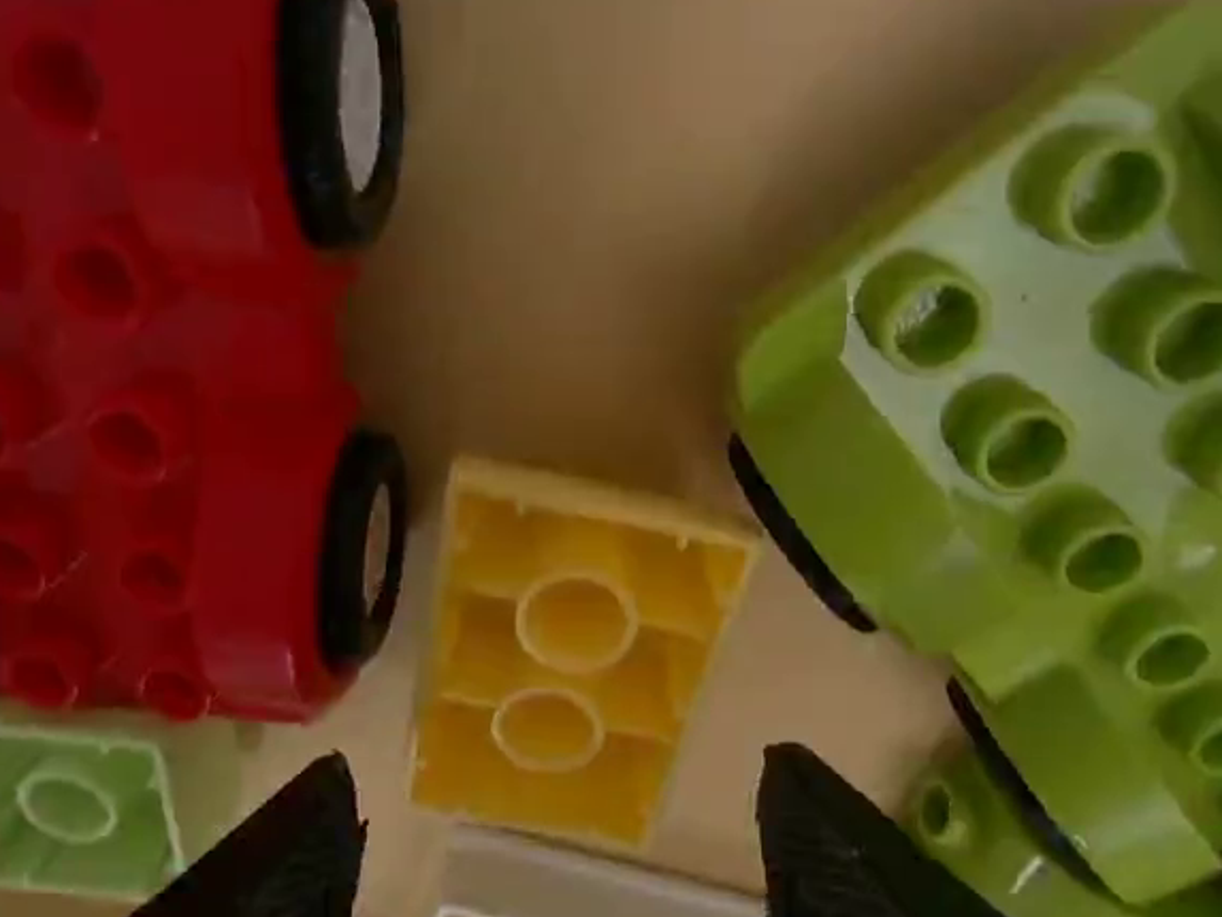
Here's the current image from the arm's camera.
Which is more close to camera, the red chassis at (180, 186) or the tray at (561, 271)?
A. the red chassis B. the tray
A
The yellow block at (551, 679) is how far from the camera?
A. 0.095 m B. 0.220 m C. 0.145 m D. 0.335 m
A
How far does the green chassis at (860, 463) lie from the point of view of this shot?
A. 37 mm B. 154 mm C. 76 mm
C
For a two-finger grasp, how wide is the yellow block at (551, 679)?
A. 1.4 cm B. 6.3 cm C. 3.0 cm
C
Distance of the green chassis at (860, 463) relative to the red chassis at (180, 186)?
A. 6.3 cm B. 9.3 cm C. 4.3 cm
A
